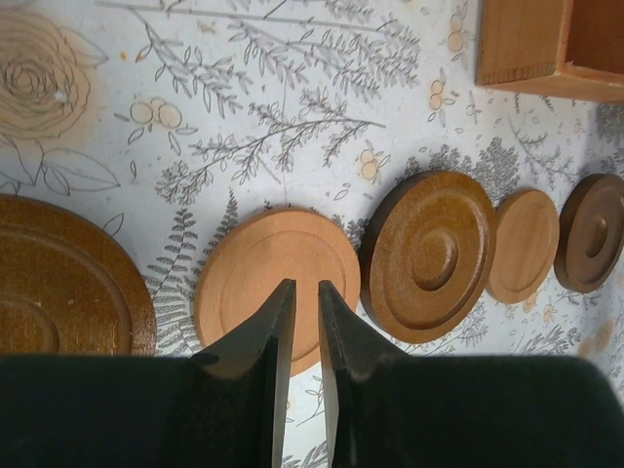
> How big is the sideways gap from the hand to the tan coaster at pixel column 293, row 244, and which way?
left by 0.6 cm
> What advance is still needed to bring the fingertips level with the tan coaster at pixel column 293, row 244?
approx. 3.6 cm
